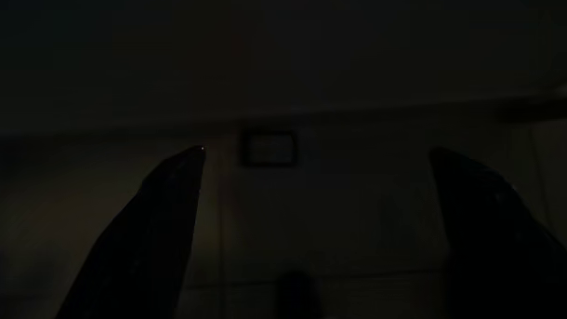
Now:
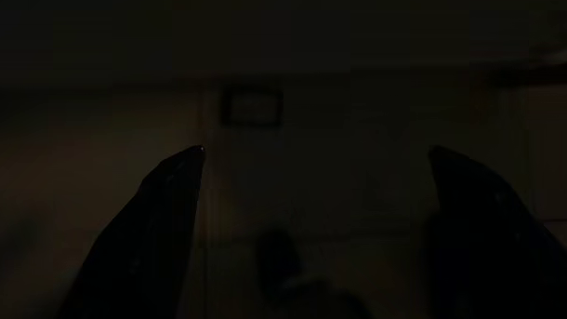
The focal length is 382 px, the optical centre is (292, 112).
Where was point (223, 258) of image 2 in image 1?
[242, 300]
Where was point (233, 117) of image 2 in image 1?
[251, 158]
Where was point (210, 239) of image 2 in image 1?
[229, 281]
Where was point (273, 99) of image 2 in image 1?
[289, 139]
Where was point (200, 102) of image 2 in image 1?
[219, 144]
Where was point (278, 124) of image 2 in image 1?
[295, 163]
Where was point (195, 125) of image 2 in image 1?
[214, 166]
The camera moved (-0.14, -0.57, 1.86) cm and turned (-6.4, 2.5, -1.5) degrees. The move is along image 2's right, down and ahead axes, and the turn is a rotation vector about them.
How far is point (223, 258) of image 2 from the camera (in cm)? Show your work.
Same point in image 1: (242, 300)
Lens distortion: small
Corrected for the turn = (242, 300) rotated by (6.4, -2.5, 1.5) degrees = (223, 249)
Shift in y = 249 - 258 = -9 px, too small to triangulate
Estimated depth: about 61.9 cm
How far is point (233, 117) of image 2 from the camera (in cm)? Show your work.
Same point in image 1: (251, 158)
Lens distortion: small
Corrected for the turn = (251, 158) rotated by (6.4, -2.5, 1.5) degrees = (234, 114)
Shift in y = 114 - 117 = -3 px, too small to triangulate
Estimated depth: about 65.4 cm
